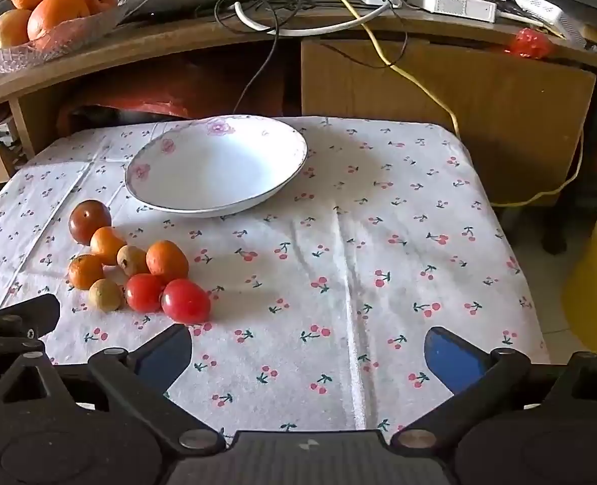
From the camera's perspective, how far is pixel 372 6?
46.0cm

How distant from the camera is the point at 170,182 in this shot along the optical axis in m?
0.366

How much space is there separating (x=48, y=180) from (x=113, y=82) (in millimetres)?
191

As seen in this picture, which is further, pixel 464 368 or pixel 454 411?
pixel 464 368

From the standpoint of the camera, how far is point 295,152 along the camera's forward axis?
36.8 centimetres

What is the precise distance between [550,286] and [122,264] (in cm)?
67.4

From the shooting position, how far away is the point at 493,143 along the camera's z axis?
0.460 m

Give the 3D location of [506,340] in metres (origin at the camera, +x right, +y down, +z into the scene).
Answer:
(0.136, 0.065, 0.212)

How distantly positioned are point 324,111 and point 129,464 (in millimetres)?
452

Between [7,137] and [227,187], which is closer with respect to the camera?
[227,187]

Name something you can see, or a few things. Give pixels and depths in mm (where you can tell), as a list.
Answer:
- wooden shelf [258,40]
- black router [188,1]: 435 mm
- glass dish [31,48]

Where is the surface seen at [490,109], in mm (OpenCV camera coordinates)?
(256, -179, 429)

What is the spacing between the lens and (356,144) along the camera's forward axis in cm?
40.8

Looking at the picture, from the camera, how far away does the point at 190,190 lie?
1.171 ft

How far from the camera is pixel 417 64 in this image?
0.399 m

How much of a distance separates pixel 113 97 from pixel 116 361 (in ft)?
1.658

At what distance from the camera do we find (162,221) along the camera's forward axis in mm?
335

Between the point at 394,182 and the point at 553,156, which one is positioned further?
the point at 553,156
